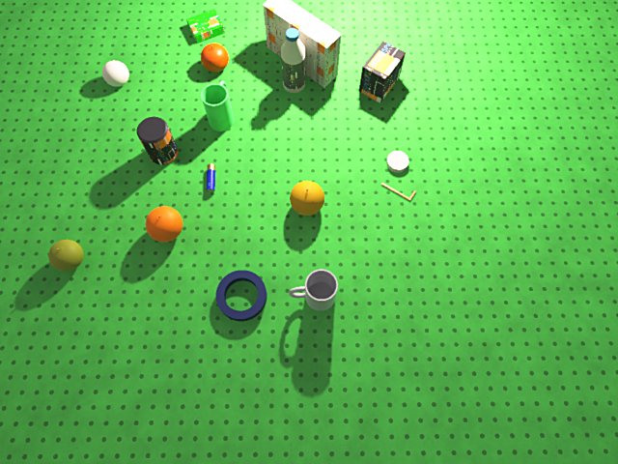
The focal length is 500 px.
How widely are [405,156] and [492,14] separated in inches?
22.54

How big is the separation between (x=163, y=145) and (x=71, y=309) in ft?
1.418

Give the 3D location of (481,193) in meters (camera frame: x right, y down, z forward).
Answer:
(0.430, -0.095, 1.242)

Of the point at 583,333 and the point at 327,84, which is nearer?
the point at 583,333

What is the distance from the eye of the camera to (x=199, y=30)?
4.578 feet

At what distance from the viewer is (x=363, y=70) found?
4.174 ft

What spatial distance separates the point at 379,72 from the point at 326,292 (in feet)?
1.865

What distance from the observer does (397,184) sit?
125.1 cm

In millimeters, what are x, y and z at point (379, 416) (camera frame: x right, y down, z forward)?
(149, 386, 1046)

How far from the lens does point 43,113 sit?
132.5 cm

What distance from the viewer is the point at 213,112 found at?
1.231 m

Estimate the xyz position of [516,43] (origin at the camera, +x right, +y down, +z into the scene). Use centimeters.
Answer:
(59.2, -53.9, 142.3)

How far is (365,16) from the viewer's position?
145.6 centimetres

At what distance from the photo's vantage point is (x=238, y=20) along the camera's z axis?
4.752 feet

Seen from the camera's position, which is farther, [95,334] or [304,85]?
[304,85]

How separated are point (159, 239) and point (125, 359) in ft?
0.895

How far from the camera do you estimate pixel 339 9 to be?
4.813 ft

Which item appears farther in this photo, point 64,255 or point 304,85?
point 304,85

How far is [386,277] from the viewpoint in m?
1.159

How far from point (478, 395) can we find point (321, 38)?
90.7 centimetres

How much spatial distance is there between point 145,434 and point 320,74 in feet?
3.153
